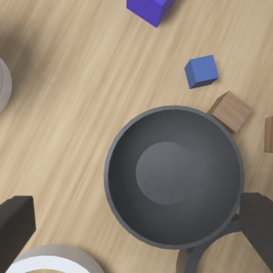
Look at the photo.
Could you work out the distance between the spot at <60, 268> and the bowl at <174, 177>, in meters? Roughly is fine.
0.11 m
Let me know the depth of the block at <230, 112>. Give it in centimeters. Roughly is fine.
19 cm
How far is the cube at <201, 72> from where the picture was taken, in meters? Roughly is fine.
0.20 m
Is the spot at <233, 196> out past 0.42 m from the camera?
No
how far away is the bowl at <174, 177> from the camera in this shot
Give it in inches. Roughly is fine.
8 in
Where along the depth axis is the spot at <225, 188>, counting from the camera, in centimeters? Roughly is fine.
19 cm
